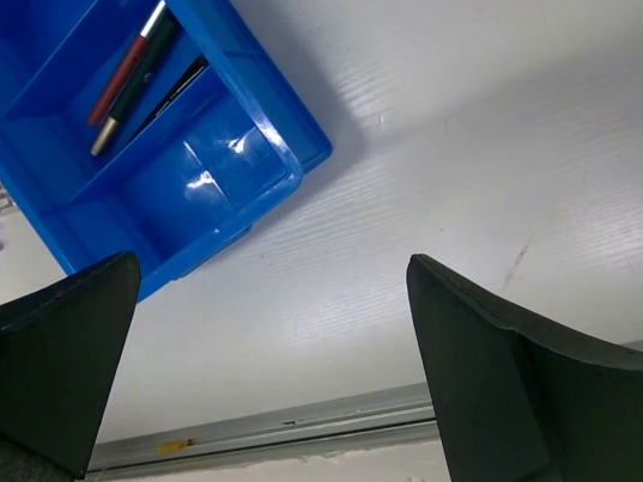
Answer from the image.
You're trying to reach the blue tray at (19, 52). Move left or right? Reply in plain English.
Compared with the jaws, the blue tray is off to the left.
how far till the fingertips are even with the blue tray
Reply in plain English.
The along-axis distance from the fingertips to the blue tray works out to 27.3 cm.
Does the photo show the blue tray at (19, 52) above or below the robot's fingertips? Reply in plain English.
The blue tray at (19, 52) appears above the robot's fingertips in the photo.
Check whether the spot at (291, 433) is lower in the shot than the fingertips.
Yes.
